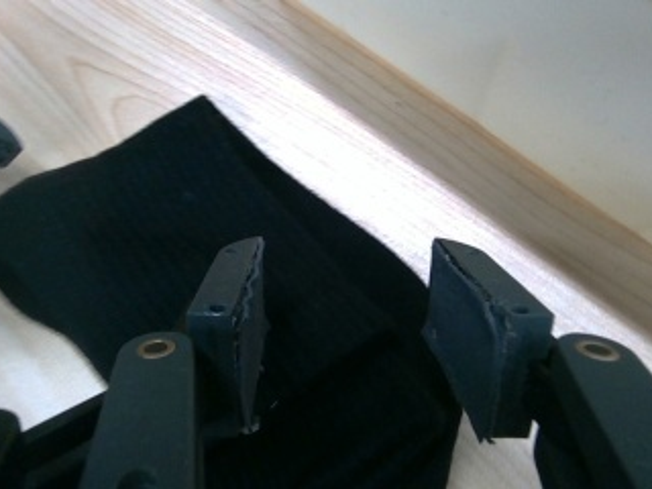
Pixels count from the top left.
The surface at (347, 168) is at a depth of fifteen centimetres.
As the crow flies, the surface at (314, 60) to the surface at (508, 137) is seven centimetres.
Relative to the camera, the surface at (60, 247) sits at a depth of fourteen centimetres.
The camera sees the surface at (121, 184) at a depth of fourteen centimetres.
